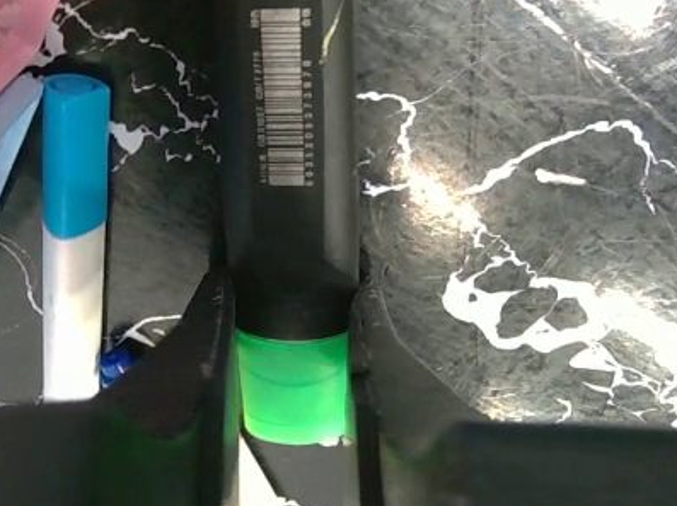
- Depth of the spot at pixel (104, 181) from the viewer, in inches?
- 5.2 in or so.
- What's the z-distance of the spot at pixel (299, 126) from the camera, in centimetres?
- Estimated at 11.9 cm.
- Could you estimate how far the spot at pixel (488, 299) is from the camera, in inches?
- About 6.3 in.
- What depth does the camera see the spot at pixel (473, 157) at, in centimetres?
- Estimated at 13.9 cm.
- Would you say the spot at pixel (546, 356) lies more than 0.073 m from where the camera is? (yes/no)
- yes
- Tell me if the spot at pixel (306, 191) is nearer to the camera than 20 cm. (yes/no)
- yes
